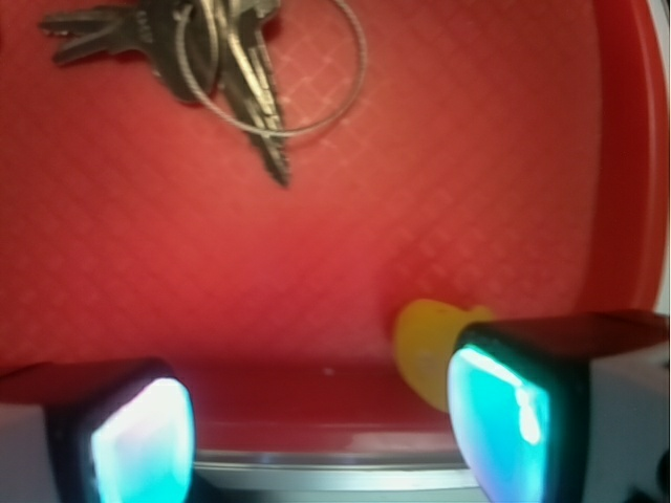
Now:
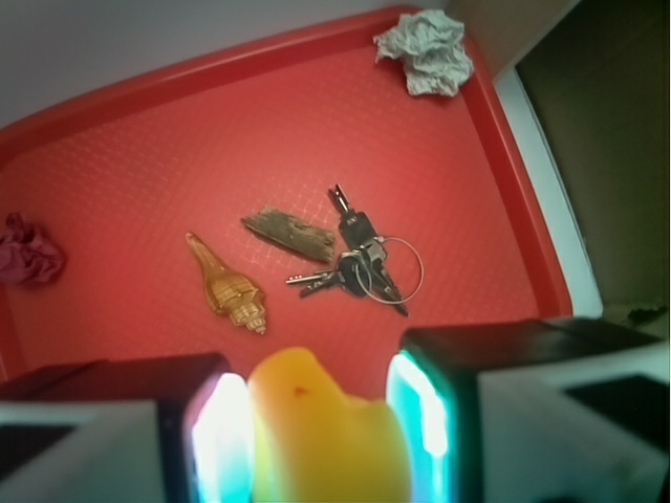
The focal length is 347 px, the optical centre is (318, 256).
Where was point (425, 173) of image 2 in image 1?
out of view
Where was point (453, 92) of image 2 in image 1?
out of view
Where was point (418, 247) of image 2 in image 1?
[370, 32]
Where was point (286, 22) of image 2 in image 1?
out of view
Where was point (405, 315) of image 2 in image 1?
[279, 182]
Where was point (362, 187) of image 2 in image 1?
out of view
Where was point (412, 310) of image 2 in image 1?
[301, 175]
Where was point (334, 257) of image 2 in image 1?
out of view
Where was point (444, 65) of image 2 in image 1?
out of view
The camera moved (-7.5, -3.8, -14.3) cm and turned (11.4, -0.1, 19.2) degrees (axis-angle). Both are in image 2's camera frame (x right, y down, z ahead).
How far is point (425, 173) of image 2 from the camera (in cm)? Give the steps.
Same point in image 1: out of view, so can't triangulate
Depth by eye: about 25.1 cm
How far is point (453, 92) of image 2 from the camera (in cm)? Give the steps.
Same point in image 1: out of view, so can't triangulate
Depth by eye: about 24.3 cm
